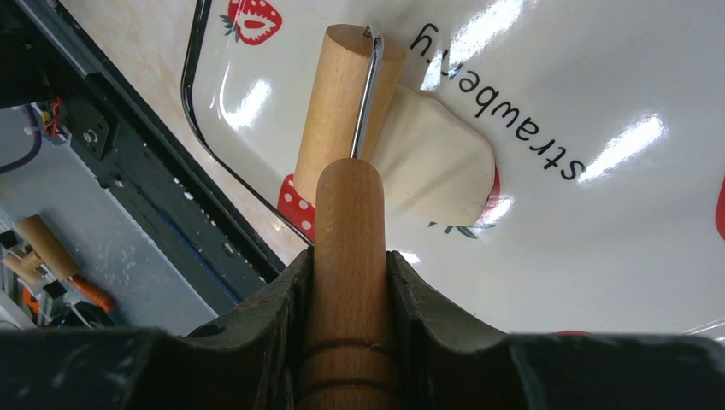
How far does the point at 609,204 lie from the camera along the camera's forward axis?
7.18 inches

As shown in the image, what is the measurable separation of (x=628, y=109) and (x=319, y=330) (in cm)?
16.1

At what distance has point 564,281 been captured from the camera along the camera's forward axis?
21.2 centimetres

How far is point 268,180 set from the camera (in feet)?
0.945

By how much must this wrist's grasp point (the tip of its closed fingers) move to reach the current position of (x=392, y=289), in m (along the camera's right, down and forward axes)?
(0.013, 0.006, -0.032)

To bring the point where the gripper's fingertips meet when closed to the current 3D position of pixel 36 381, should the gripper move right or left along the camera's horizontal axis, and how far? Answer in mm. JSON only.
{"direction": "left", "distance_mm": 24}

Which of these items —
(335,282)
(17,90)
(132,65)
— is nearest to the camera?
(335,282)

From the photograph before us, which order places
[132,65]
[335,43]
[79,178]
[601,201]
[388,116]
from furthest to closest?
1. [79,178]
2. [132,65]
3. [388,116]
4. [601,201]
5. [335,43]

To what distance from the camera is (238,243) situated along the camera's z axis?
1.178ft

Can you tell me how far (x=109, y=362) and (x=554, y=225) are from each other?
0.689 ft

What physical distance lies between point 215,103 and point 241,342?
0.261 m

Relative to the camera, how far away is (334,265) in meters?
0.119

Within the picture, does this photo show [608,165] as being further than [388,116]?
No

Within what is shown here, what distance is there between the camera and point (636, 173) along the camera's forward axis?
17.0cm

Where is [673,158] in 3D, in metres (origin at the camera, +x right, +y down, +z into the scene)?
(0.137, -0.022, 0.161)

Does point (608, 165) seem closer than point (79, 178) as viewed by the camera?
Yes

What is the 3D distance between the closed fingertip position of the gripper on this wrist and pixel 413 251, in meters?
0.113

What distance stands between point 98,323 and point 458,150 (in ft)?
2.213

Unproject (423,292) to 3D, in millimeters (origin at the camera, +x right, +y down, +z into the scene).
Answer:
(17, 23, 101)

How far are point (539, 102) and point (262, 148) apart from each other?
0.190 m

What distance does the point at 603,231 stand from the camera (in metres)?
0.190

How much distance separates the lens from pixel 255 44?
0.239 meters

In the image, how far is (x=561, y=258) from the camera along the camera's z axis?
20.7 centimetres

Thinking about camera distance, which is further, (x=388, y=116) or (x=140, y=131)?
(x=140, y=131)

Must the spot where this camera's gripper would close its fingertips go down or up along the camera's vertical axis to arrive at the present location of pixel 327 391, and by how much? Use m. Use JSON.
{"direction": "down", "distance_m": 0.026}

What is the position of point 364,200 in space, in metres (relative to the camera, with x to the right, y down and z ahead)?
(0.001, -0.003, 0.139)

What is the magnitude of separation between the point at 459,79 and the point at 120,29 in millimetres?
282
